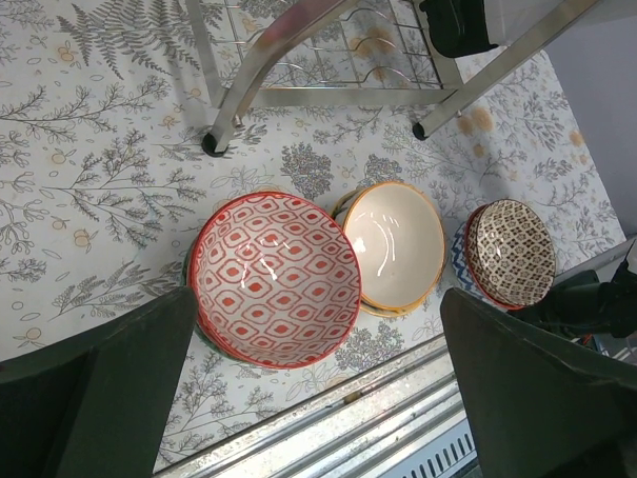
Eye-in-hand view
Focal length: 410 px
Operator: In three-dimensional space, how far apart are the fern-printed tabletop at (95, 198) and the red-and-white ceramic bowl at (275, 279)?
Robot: 15.9 cm.
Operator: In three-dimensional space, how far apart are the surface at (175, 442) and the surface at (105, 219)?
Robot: 18.2 cm.
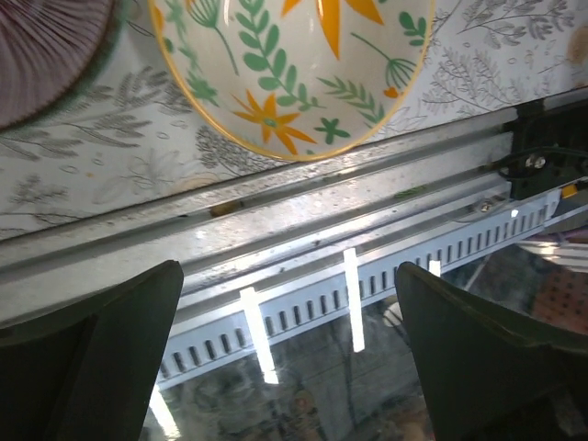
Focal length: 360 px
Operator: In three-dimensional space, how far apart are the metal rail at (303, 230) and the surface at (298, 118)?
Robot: 8.5 cm.
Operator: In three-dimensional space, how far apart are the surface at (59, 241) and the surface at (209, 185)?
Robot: 8.4 cm.
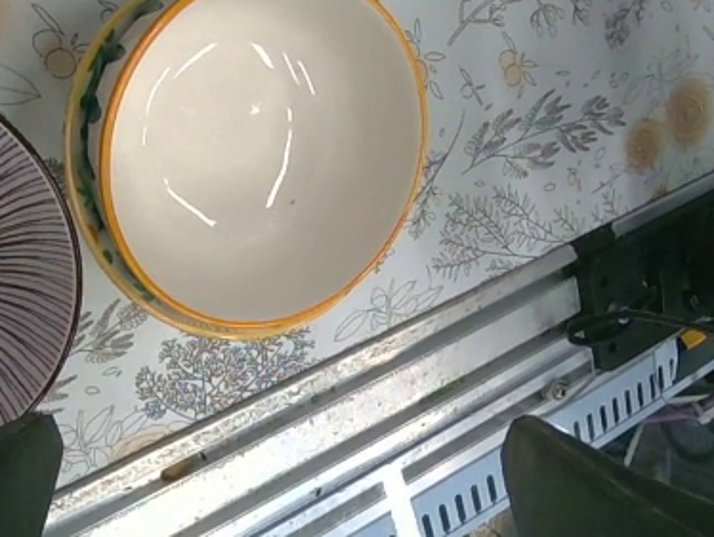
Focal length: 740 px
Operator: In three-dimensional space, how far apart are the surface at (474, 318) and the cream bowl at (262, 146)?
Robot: 16.6 cm.
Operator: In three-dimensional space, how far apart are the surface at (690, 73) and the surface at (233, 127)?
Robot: 30.3 cm.
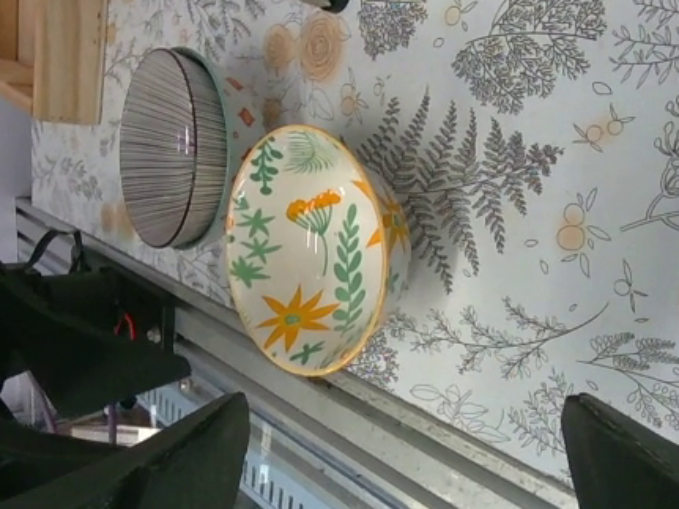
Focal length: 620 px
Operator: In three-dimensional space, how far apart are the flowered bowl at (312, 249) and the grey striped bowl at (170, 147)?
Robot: 13.5 cm.
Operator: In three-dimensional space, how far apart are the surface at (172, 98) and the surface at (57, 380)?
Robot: 18.5 cm.
